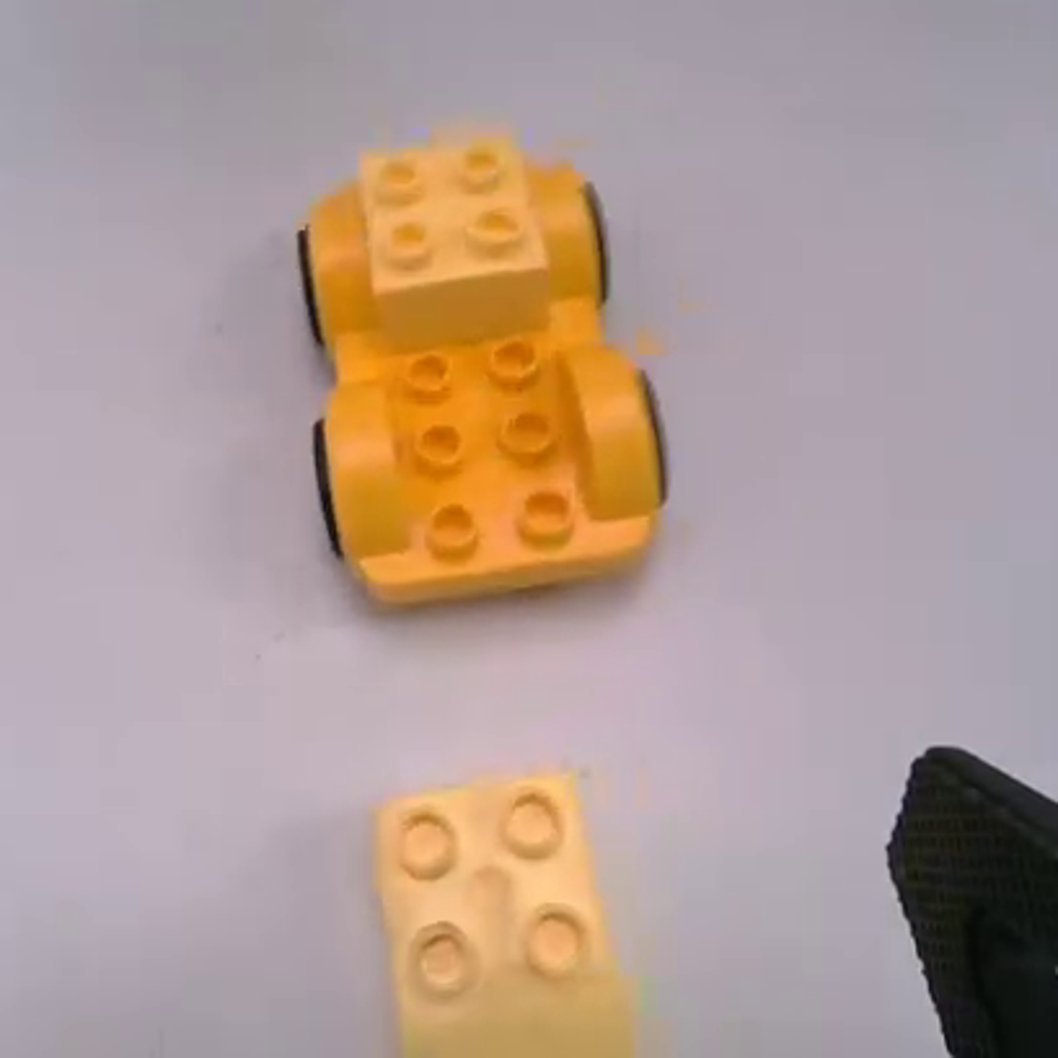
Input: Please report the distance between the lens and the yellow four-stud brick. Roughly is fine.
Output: Maybe 14 cm.
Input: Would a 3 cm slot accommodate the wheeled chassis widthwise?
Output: no
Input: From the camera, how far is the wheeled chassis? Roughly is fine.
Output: About 18 cm.
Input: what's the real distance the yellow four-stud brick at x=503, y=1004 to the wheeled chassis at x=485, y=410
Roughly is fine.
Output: Best guess: 9 cm.
